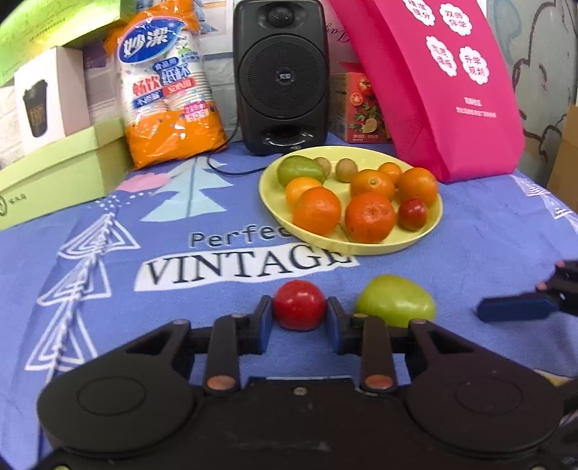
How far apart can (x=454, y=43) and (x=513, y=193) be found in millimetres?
258

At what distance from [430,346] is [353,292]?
0.343 feet

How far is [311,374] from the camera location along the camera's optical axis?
0.426 feet

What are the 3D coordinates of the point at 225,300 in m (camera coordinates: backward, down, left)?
(-0.167, 0.040, 0.047)

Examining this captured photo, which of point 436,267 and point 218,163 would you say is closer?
point 436,267

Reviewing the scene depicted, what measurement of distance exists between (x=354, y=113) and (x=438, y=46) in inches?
7.04

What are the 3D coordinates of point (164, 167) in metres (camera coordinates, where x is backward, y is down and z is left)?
(-0.333, -0.098, 0.185)

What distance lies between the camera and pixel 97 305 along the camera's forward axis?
0.500 ft

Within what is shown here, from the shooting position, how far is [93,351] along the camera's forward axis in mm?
124

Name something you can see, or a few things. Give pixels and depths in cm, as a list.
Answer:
- pink bag (444, 83): 28.1 cm
- green fruit (396, 306): 13.2 cm
- black speaker (281, 76): 29.5 cm
- red tomato (299, 309): 13.5 cm
- yellow plate (432, 224): 21.5 cm

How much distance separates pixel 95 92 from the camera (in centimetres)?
30.9

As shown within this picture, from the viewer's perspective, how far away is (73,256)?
0.19 metres

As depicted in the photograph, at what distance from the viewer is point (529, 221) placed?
0.24 m

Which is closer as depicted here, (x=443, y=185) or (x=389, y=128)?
(x=443, y=185)

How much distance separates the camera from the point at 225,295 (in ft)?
0.56

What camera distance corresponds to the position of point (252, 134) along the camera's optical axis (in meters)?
0.34

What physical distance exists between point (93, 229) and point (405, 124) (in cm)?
37.5

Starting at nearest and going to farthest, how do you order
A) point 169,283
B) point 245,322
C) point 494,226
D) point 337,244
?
point 245,322 → point 169,283 → point 337,244 → point 494,226
